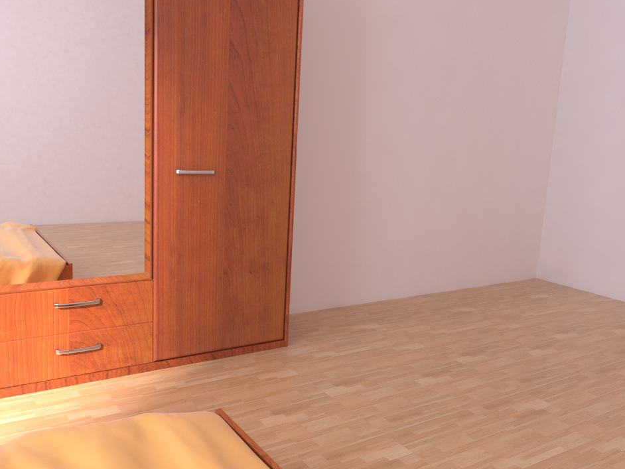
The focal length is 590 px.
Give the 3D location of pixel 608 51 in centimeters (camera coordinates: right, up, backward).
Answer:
(216, 134, -433)

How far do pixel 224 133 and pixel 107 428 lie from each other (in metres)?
1.52

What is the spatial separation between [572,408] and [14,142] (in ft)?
8.20

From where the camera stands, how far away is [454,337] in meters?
3.33

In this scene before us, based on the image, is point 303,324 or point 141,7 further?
point 303,324

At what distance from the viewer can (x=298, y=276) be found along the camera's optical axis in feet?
11.8

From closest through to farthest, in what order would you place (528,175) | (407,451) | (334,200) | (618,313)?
(407,451)
(334,200)
(618,313)
(528,175)

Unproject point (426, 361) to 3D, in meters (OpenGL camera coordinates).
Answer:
(0.58, -0.64, -2.96)

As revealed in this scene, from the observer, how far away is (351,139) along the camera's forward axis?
3630 mm

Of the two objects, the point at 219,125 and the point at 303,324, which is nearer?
the point at 219,125

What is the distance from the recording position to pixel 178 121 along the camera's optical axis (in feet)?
8.32

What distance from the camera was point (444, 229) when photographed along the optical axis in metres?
4.22

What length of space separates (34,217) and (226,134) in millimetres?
883

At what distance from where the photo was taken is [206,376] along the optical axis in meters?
2.64

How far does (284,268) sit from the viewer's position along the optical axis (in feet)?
9.73

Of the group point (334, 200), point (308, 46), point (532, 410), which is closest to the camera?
point (532, 410)

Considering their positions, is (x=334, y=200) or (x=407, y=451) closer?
(x=407, y=451)

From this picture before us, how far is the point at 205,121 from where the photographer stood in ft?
8.54

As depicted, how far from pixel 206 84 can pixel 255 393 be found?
53.2 inches

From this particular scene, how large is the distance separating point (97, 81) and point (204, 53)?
0.48m

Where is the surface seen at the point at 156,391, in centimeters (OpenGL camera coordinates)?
(-66, -66, -247)

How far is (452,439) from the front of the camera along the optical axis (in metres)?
2.20

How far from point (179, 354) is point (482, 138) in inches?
107
